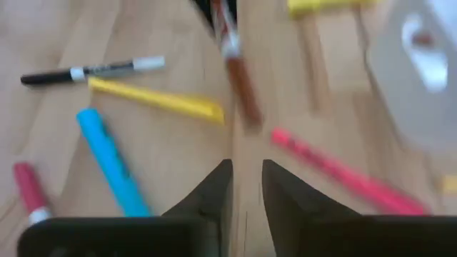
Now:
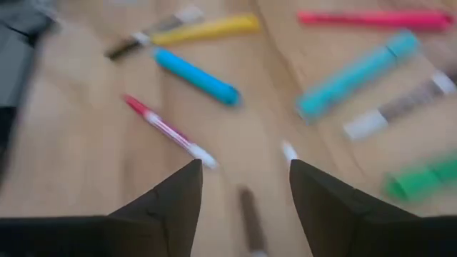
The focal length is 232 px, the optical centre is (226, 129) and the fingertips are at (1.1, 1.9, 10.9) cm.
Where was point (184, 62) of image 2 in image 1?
[108, 140]
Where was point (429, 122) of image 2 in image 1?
out of view
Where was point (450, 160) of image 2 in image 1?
out of view
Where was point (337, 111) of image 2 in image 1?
out of view
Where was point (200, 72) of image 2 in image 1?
[120, 169]
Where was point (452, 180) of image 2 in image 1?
out of view
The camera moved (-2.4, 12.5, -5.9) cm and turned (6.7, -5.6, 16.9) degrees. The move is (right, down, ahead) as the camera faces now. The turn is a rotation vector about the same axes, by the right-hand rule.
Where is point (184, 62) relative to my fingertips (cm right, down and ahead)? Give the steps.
Match in image 1: (108, 140)
Lens distortion: small
With the camera's turn undone = (108, 140) rotated by (-6.7, 5.6, -16.9) degrees = (145, 196)
Disparity in y = 196 - 62 = 134 px
Pixels from centre = 196 - 129 = 67 px
Depth = (focal length * move down - pixels from centre * move ahead) / disparity = (232 * 12.5 - 67 * (-5.9)) / 134 = (2900 - (-395.3)) / 134 = 3295.3 / 134 = 24.6 cm
Right of the camera = (x - centre x) * depth / focal length = (184 - 226) * 24.6 / 232 = -4.5 cm
Down from the camera = (y - centre y) * depth / focal length = (62 - 129) * 24.6 / 232 = -7.1 cm
From the fingertips = (right, down, depth) - fingertips = (-4.5, -7.1, 24.6) - (1.1, 1.9, 10.9) = (-5.6, -9.0, 13.7) cm
Between the fingers? no
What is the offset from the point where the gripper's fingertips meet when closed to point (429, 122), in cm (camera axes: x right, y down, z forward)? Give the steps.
Match in image 1: out of view, so can't triangulate
Depth: about 17.6 cm
Right of the camera: about 15.6 cm
Down from the camera: about -0.6 cm
From the fingertips = (right, down, depth) - fingertips = (15.6, -0.6, 17.6) - (1.1, 1.9, 10.9) = (14.5, -2.5, 6.7) cm
Between the fingers? no
